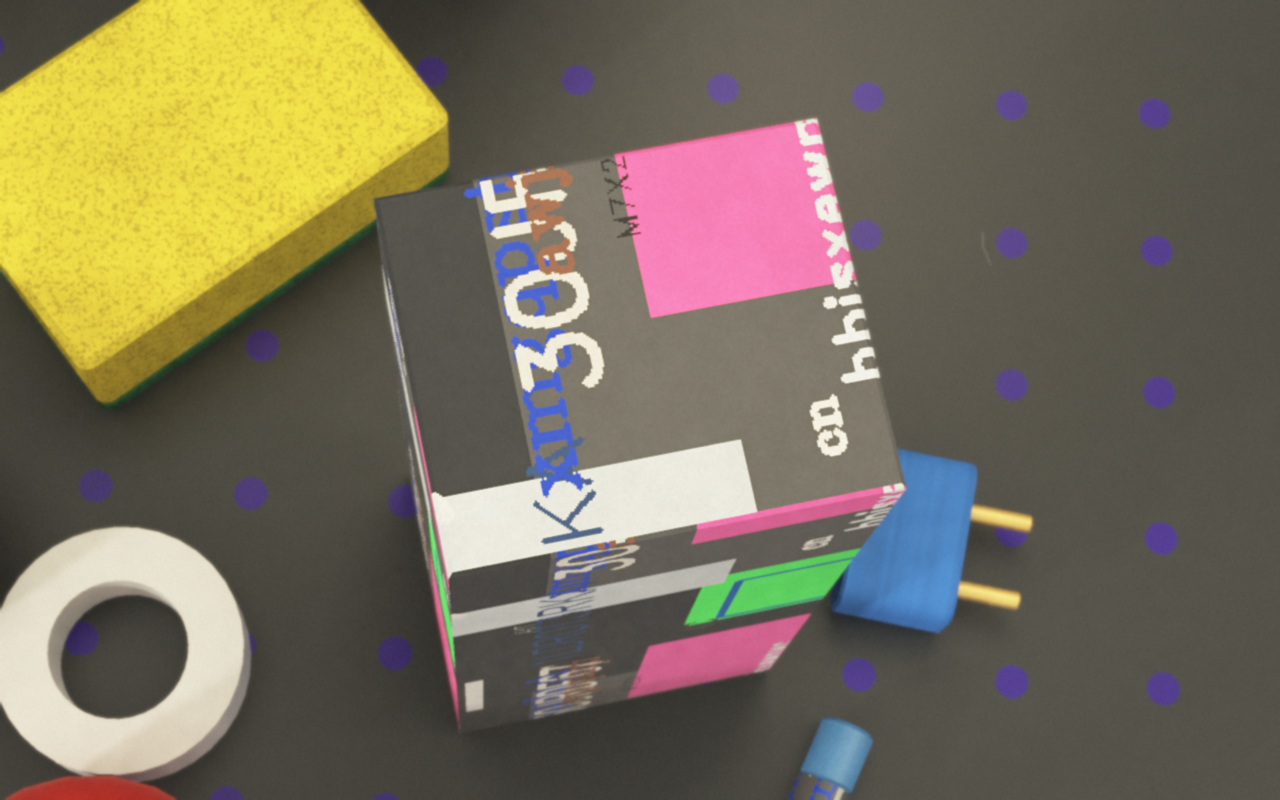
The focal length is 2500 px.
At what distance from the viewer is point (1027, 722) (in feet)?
1.965

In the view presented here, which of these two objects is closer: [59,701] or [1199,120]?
[59,701]

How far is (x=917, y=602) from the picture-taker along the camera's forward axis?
1.913 feet

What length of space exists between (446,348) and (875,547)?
206 mm

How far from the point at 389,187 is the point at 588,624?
0.167 m

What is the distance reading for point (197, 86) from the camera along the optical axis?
0.584m

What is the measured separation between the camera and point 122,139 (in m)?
0.579

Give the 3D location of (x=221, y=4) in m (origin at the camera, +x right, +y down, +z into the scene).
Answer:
(-0.099, -0.093, 0.589)

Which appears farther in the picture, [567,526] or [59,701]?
[59,701]

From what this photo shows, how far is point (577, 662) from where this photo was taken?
51.5 centimetres

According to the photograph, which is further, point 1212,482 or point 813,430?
point 1212,482

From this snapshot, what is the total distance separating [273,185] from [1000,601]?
19.7 centimetres

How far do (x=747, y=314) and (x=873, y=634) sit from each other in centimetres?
21.1

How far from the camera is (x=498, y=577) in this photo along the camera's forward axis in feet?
1.319

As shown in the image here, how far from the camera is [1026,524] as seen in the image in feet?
1.961

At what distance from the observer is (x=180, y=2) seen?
589 mm

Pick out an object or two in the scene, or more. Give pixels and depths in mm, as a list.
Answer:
- charger (923,550): 585 mm
- box (633,416): 401 mm

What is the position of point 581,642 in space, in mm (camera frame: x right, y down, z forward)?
(-11, 47, 490)
